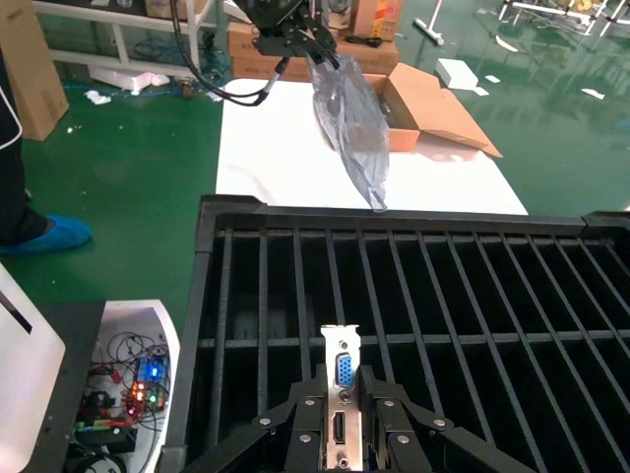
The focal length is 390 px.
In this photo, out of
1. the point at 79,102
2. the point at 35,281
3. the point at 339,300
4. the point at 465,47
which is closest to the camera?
the point at 339,300

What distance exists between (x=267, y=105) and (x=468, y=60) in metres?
2.816

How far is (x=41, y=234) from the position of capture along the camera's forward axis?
131.0cm

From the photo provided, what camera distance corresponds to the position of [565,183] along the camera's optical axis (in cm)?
212.3

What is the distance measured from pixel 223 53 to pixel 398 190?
214.4 centimetres

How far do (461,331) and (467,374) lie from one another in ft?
0.248

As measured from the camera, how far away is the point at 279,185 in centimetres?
70.1

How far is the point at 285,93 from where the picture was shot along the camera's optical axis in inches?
36.76

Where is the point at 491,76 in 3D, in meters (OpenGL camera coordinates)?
(1.352, 1.258, -2.963)

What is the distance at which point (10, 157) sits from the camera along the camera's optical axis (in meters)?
1.051

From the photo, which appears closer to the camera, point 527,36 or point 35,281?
point 35,281

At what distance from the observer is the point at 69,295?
125.6 cm

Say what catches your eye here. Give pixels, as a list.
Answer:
- graphics card [344,395]

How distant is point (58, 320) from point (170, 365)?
0.292 m

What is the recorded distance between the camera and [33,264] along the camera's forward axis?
4.306 ft

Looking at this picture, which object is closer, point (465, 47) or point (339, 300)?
point (339, 300)

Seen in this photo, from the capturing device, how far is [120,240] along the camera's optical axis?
1.431 metres

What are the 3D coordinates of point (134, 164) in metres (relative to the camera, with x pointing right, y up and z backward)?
(-0.817, 0.334, -1.715)
